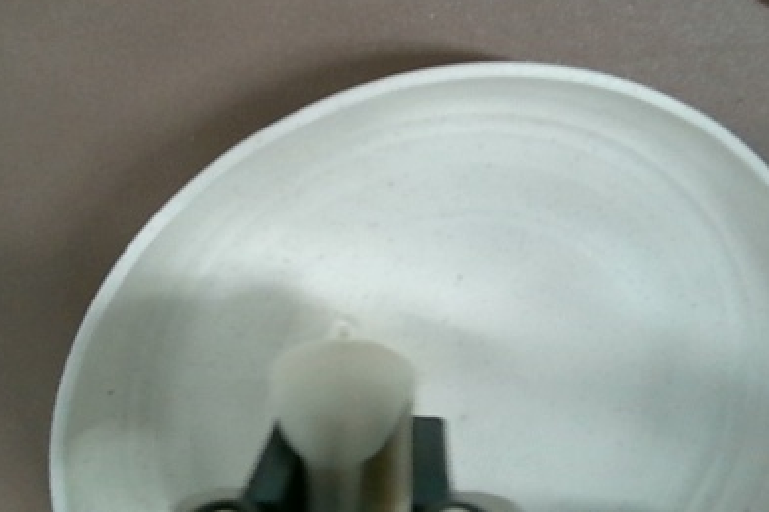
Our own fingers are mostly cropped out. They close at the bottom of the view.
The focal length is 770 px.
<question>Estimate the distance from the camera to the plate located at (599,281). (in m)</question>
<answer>0.191</answer>
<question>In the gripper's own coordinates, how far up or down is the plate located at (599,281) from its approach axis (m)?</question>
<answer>up by 0.040</answer>
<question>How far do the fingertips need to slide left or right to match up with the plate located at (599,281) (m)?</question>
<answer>right by 0.059</answer>
